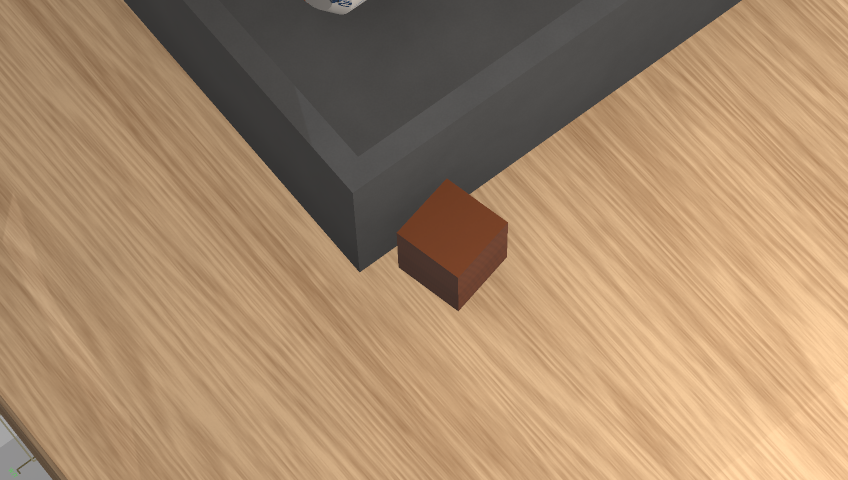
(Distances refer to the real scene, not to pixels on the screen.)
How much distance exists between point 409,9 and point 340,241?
12.5 cm

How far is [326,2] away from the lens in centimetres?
112.0

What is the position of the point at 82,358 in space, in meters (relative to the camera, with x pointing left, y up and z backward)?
(0.146, -0.051, -1.081)

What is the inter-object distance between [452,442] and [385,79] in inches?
6.96

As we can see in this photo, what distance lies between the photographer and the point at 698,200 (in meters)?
1.110

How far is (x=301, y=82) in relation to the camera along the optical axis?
1136mm

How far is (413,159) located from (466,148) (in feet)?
0.119

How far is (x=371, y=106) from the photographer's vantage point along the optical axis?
1.130 metres

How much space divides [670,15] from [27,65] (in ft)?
0.955

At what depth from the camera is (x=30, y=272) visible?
109.9 centimetres

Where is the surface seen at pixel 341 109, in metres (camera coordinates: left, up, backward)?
(0.037, 0.058, -1.130)

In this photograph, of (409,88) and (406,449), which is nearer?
(406,449)

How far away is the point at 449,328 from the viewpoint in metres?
1.084

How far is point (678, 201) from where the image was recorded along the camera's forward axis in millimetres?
1110

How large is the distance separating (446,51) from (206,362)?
18.3 centimetres

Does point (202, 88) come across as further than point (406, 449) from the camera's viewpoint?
Yes

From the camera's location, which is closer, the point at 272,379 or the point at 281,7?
the point at 272,379

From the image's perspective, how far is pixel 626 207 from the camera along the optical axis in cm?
110.9

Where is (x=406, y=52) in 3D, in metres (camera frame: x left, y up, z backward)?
(0.008, 0.085, -1.142)

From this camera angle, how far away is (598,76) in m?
1.110

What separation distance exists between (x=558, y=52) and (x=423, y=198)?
3.38 inches
